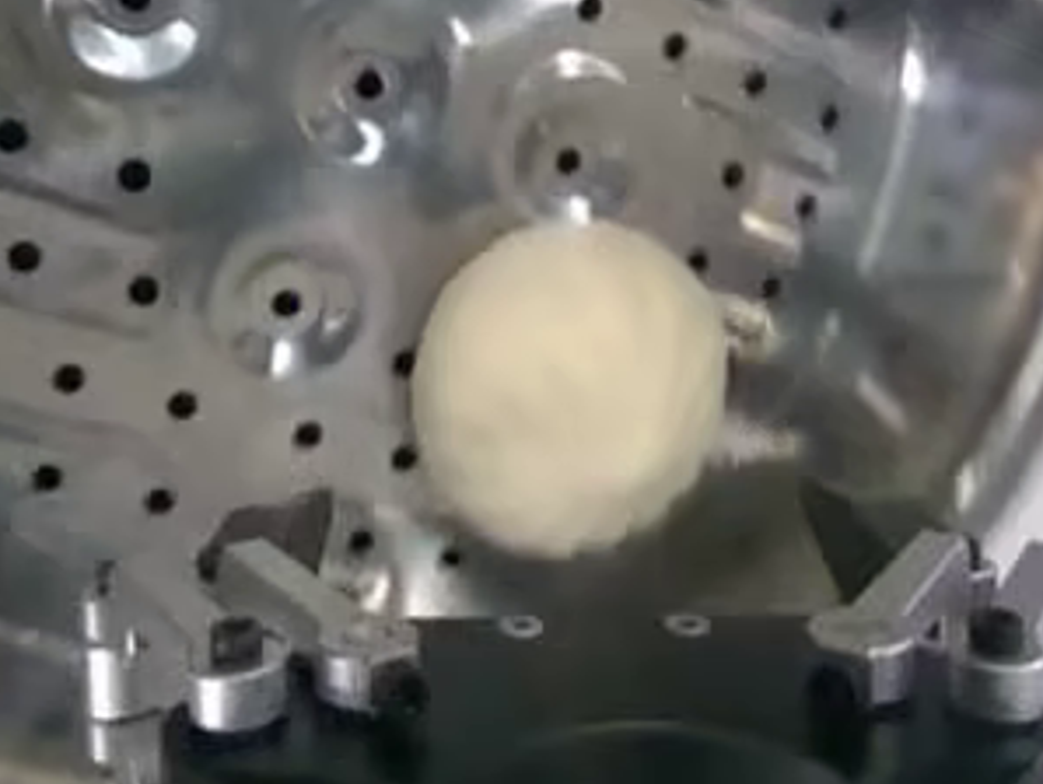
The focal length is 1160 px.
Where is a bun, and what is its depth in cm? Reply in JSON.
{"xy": [575, 386], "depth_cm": 23.9}
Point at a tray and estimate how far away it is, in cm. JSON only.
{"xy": [99, 1], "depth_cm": 22.1}
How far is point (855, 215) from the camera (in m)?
0.296
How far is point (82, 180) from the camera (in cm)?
23.0
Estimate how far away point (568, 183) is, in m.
0.268
